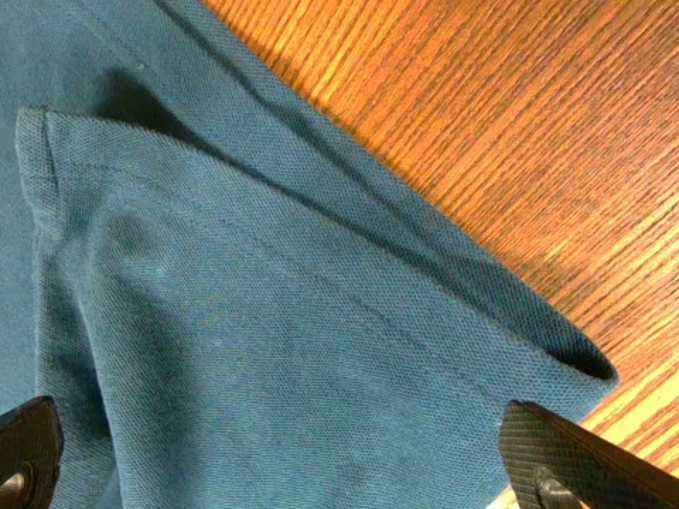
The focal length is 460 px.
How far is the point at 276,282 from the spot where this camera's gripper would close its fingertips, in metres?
0.063

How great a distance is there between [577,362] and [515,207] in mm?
47

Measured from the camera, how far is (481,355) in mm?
142

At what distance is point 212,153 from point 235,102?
0.018 m

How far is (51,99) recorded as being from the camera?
0.157 m

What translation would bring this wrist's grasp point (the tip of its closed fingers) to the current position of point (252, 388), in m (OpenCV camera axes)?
(-0.020, 0.012, 0.064)

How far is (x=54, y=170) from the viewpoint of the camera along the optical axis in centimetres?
14.8

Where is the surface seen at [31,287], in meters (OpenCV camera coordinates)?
(-0.124, 0.013, 0.172)

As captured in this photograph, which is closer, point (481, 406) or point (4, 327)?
point (481, 406)

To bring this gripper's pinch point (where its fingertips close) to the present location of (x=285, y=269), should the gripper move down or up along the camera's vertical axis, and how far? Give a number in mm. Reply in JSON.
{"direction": "up", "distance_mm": 30}

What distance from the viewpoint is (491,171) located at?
0.135 meters

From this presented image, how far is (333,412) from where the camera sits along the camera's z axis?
154 mm

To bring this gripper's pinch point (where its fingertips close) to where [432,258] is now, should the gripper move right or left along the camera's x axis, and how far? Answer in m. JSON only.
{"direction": "right", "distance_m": 0.037}

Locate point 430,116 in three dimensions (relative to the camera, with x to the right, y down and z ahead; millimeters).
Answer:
(26, -40, 136)

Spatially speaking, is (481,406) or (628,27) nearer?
(628,27)

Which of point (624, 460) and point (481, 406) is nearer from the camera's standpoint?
point (624, 460)

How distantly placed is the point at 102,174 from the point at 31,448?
0.330 feet

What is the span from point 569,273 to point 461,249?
29mm

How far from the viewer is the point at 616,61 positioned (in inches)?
4.94

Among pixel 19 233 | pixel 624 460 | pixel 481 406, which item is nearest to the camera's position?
pixel 624 460

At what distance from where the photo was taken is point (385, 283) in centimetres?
14.4

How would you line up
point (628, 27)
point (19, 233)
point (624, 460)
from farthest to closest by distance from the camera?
point (19, 233) > point (628, 27) > point (624, 460)

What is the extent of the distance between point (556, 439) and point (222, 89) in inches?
5.05

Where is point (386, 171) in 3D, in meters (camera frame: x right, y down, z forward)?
(0.014, -0.025, 0.138)

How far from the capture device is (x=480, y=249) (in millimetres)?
137

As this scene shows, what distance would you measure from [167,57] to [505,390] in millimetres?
149

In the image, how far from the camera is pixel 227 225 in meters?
0.151
